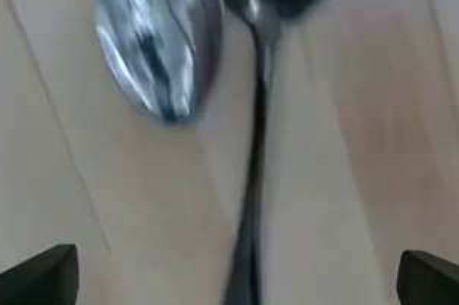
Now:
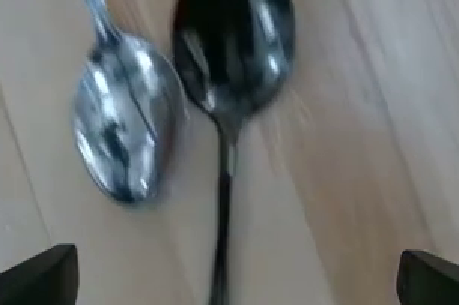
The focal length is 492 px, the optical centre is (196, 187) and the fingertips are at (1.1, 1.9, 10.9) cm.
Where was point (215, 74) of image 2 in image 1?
out of view
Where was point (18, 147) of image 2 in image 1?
[35, 57]
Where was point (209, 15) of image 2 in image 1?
out of view
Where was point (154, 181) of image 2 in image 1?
[195, 101]
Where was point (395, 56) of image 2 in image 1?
out of view
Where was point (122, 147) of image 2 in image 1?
[162, 65]
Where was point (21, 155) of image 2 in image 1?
[39, 65]
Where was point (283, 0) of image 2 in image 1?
out of view
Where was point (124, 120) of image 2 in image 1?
[160, 33]
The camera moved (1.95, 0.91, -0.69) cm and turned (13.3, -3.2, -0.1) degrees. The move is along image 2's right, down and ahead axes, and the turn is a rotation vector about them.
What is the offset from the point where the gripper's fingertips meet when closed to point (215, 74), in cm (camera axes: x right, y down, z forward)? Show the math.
Same point in image 1: out of view, so can't triangulate
Depth ≈ 15.1 cm
Right of the camera = (x - centre x) × depth / focal length = (215 - 196) × 15.1 / 492 = 0.6 cm
Down from the camera = (y - centre y) × depth / focal length = (74 - 187) × 15.1 / 492 = -3.5 cm
From the fingertips = (right, down, depth) - fingertips = (0.6, -3.5, 15.1) - (1.1, 1.9, 10.9) = (-0.5, -5.4, 4.2) cm
If I closed now, would that point be between the fingertips? no
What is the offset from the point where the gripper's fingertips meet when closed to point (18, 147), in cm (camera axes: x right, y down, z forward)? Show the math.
Same point in image 1: (35, 57)
Lens distortion: small
With the camera's turn undone = (35, 57) rotated by (-13.3, 3.2, 0.1) degrees = (70, 175)
Shift in x = 70 - 18 = 52 px
Pixels from centre = 70 - 196 = -126 px
Depth = (focal length × move right - pixels from centre × move ahead) / shift = (492 × 1.95 - (-126) × (-0.69)) / 52 = (959.4 - 86.94) / 52 = 872.46 / 52 = 16.8 cm
Right of the camera = (x - centre x) × depth / focal length = (18 - 196) × 16.8 / 492 = -6.1 cm
Down from the camera = (y - centre y) × depth / focal length = (147 - 187) × 16.8 / 492 = -1.4 cm
From the fingertips = (right, down, depth) - fingertips = (-6.1, -1.4, 16.8) - (1.1, 1.9, 10.9) = (-7.2, -3.3, 5.9) cm
If I closed now, would that point be between the fingertips? no
